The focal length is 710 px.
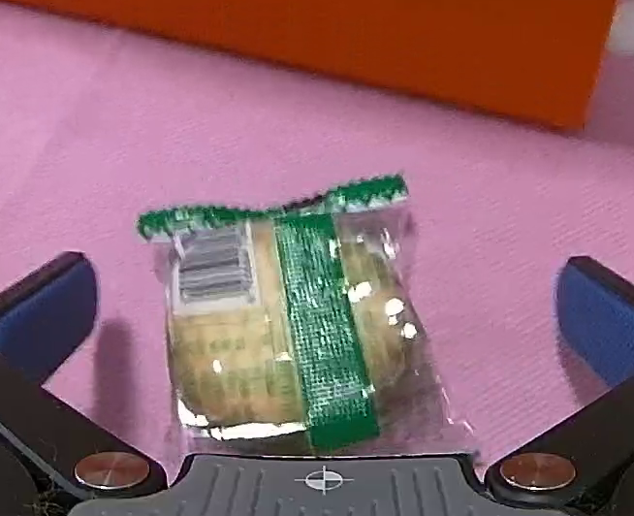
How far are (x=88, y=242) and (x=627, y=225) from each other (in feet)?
0.469

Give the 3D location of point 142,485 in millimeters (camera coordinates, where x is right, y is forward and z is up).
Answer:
(-15, 63, -21)

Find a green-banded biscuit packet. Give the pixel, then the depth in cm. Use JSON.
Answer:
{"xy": [290, 328], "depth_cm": 14.6}

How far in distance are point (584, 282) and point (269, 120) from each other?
0.116 metres

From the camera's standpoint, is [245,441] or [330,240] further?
[330,240]

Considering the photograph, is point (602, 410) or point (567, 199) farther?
point (567, 199)

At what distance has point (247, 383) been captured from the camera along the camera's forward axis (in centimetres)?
14.0

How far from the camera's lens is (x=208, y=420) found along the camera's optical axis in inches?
5.44

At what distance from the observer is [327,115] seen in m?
0.209

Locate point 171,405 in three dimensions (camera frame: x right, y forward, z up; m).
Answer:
(-0.032, 0.160, -0.034)

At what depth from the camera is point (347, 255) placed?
15.4 cm

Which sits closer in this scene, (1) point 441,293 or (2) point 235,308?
(2) point 235,308

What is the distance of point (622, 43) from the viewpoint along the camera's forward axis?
0.225 m

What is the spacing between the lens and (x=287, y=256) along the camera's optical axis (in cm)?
15.6

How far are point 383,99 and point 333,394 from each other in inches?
4.20

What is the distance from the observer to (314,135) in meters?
0.205

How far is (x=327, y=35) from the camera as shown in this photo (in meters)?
0.202
